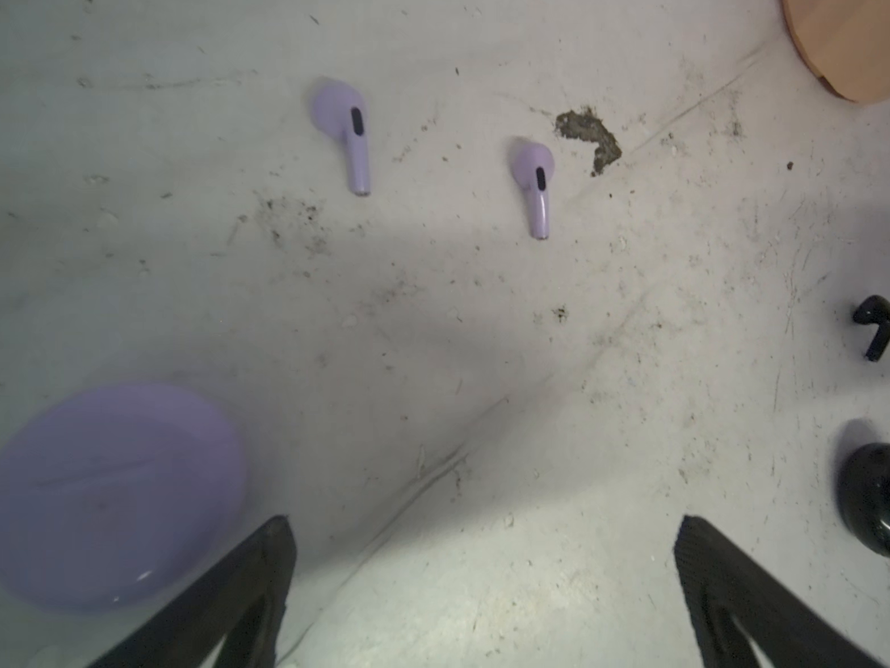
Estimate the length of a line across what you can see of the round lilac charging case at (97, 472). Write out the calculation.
Real size ≈ 4.6 cm
Edge pixels: (60, 403), (161, 588)
Size in pixels = √((161 − 60)² + (588 − 403)²) = 211 px
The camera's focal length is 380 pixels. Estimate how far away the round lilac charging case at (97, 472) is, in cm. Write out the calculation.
Depth = focal length × real size ÷ size in pixels = 380 × 4.6 ÷ 211 = 8.3 cm
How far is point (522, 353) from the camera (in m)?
0.14
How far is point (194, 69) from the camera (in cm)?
11.8
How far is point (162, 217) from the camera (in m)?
0.11
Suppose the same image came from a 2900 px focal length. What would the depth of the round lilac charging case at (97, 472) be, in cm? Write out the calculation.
Depth = focal length × real size ÷ size in pixels = 2900 × 4.6 ÷ 211 = 63.2 cm
